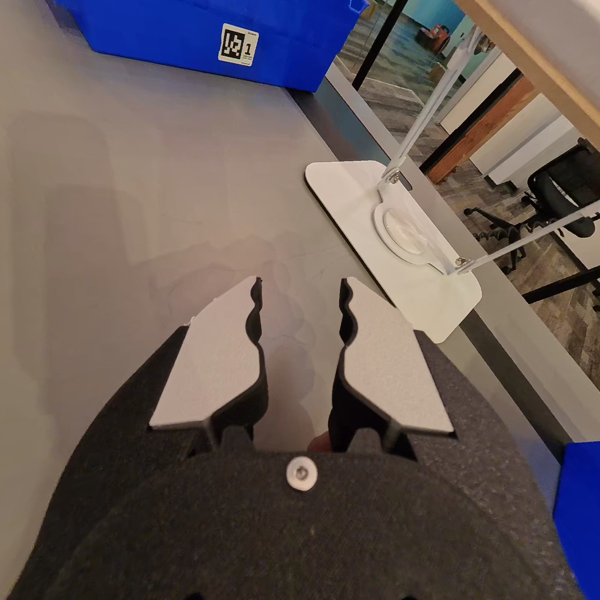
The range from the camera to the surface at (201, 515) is 4.4 cm.
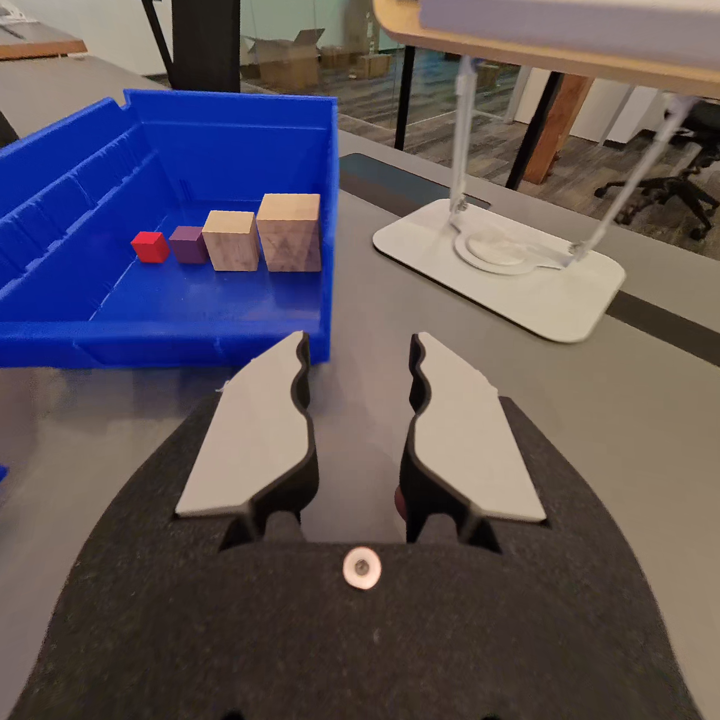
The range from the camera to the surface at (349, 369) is 22.3 cm.
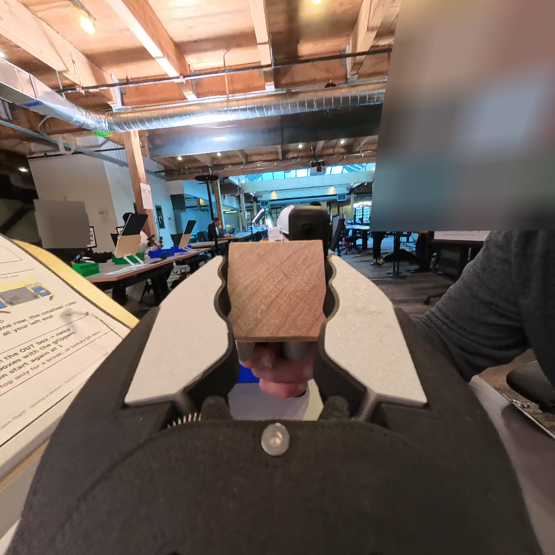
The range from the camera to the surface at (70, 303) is 28.6 cm.
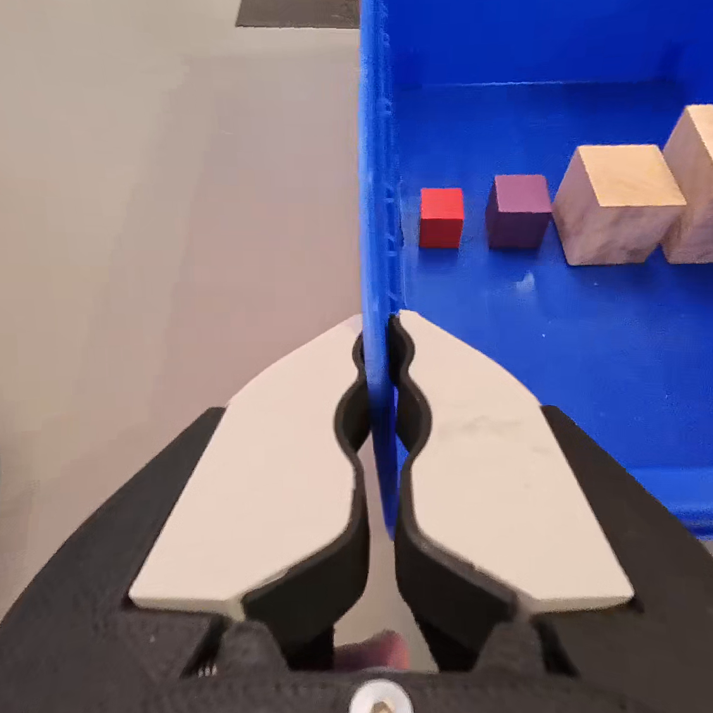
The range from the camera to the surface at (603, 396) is 20.9 cm.
